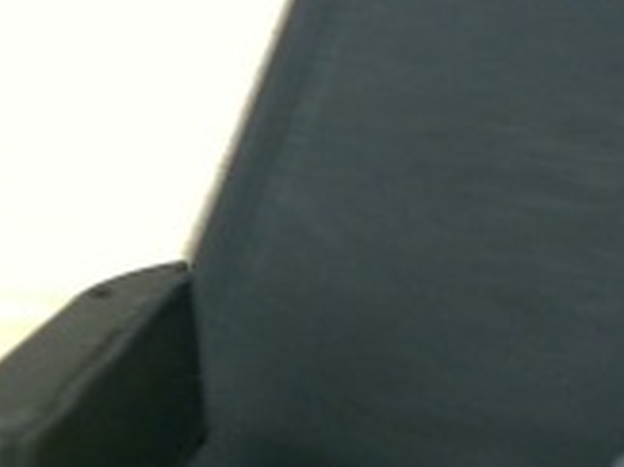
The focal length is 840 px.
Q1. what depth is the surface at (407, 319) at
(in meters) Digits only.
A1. 0.146

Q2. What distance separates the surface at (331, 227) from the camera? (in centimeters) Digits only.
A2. 16.1

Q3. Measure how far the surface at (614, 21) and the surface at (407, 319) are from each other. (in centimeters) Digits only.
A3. 7.8

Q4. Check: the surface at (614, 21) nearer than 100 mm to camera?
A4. No.

